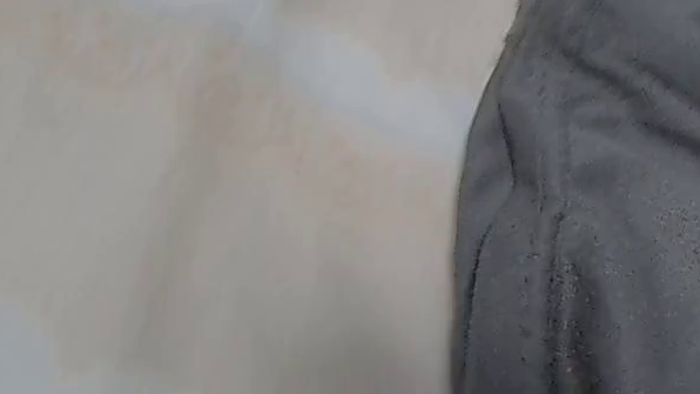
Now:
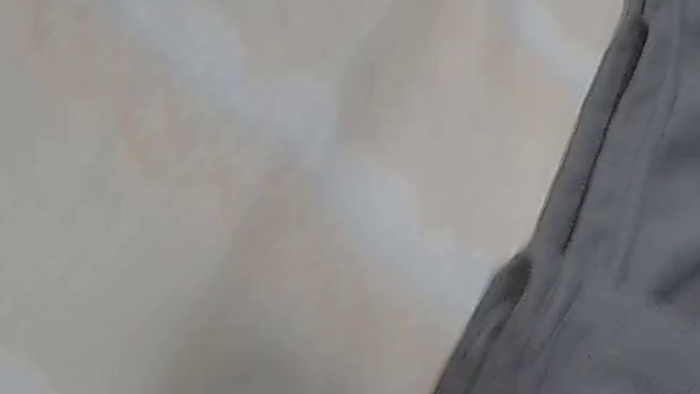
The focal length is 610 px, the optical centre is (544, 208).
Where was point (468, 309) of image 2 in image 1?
[458, 149]
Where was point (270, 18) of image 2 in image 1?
out of view
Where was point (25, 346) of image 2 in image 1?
out of view
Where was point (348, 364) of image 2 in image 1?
[338, 225]
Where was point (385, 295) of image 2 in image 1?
[364, 149]
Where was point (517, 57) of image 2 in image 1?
out of view
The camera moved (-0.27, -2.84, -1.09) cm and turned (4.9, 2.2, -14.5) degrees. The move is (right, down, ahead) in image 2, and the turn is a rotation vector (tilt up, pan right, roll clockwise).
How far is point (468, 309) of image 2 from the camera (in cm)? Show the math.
Match in image 1: (458, 149)
Lens distortion: small
With the camera's turn undone = (458, 149) rotated by (-4.9, -2.2, 14.5) degrees = (446, 178)
Parallax in y = 178 - 309 = -131 px
Pixels from centre = 178 - 208 = -30 px
Depth = (focal length × move down - pixels from centre × move ahead) / parallax = (610 × (-2.84) - (-30) × (-1.09)) / (-131) = (-1732.4 - 32.7) / (-131) = -1765.1 / (-131) = 13.5 cm
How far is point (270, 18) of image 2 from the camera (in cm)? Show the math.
Match in image 1: out of view, so can't triangulate
Depth by eye ≈ 12.8 cm
